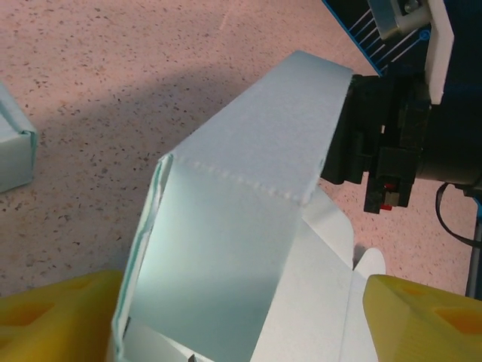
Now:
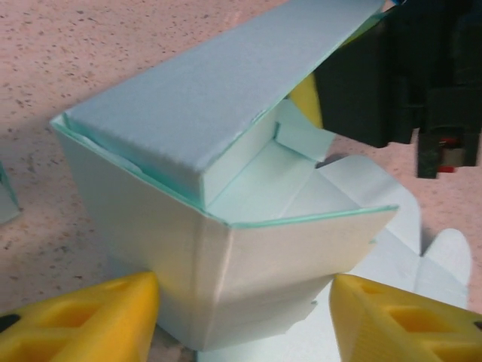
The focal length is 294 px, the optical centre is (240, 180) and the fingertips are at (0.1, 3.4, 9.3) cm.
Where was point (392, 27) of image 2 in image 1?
[356, 95]
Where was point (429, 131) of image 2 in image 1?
[377, 177]
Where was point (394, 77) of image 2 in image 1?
[355, 132]
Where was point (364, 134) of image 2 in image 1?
[326, 172]
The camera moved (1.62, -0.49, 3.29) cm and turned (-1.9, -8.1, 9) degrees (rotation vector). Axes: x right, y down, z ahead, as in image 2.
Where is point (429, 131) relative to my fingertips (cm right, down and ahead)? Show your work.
Same point in image 1: (377, 177)
Lens distortion: small
With the camera's turn undone = (377, 177) rotated by (1.9, 8.1, -9) degrees = (429, 140)
Parallax in y = 140 - 131 = 9 px, too small to triangulate
Estimated depth ≈ 11.9 cm
Right of the camera = (x - centre x) × depth / focal length = (429 - 240) × 11.9 / 294 = 7.6 cm
Down from the camera = (y - centre y) × depth / focal length = (131 - 180) × 11.9 / 294 = -2.0 cm
From the fingertips = (right, down, depth) - fingertips = (7.6, -2.0, 11.9) - (0.1, 3.4, 9.3) = (7.5, -5.4, 2.6) cm
Is that point where the fingertips would close? no
